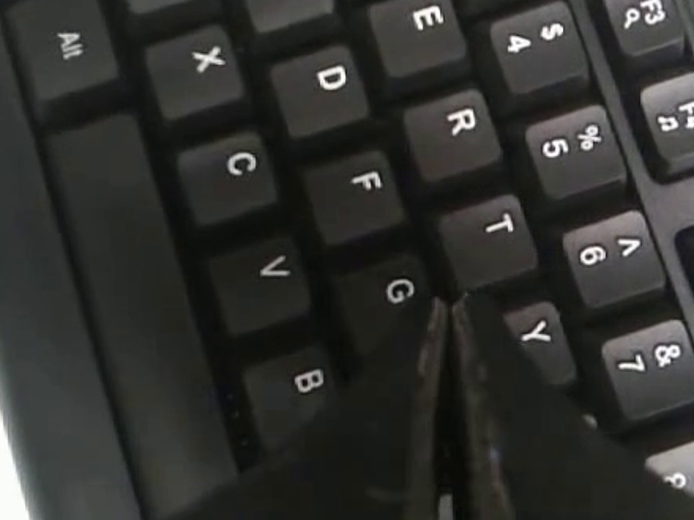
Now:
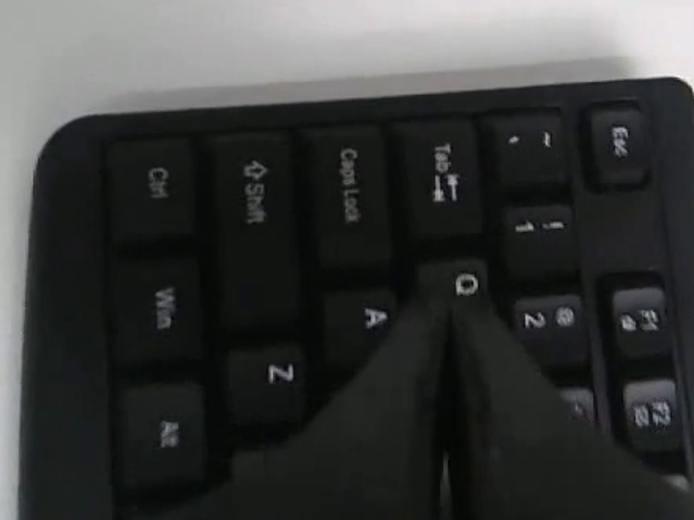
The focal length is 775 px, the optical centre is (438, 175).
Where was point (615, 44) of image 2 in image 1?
out of view
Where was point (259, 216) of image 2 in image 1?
out of view
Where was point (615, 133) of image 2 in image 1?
out of view
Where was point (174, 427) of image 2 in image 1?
[74, 32]
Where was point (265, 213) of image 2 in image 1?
out of view
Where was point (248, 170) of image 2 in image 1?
out of view
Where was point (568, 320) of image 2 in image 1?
out of view
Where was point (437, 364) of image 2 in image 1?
on the gripper
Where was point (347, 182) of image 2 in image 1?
out of view
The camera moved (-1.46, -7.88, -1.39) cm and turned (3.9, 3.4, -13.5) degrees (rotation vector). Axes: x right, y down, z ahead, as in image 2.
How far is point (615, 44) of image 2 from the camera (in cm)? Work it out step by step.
Same point in image 1: out of view, so can't triangulate
Estimated depth ≈ 18.7 cm
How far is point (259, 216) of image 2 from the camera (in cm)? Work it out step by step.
Same point in image 1: out of view, so can't triangulate
Estimated depth ≈ 15.4 cm
